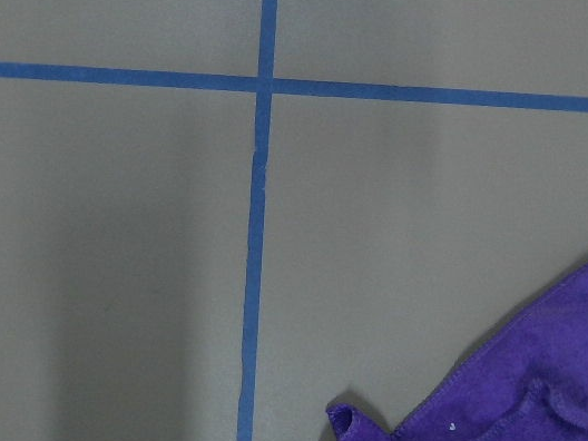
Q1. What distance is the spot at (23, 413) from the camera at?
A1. 32.9 centimeters.

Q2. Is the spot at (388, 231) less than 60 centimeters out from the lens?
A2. Yes.

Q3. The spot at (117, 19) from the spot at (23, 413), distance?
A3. 26.0 centimeters.

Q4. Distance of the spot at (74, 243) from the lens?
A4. 32.8 centimeters.

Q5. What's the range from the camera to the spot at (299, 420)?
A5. 34.1 centimeters.

